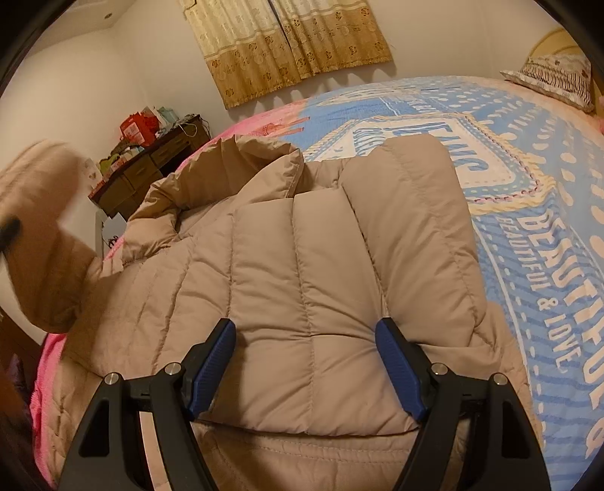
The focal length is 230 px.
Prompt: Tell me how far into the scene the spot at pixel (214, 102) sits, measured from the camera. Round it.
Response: approx. 164 cm

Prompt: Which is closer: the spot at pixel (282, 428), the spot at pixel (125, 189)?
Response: the spot at pixel (282, 428)

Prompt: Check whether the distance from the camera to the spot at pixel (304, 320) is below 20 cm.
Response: yes

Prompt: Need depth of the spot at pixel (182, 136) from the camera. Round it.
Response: approx. 156 cm

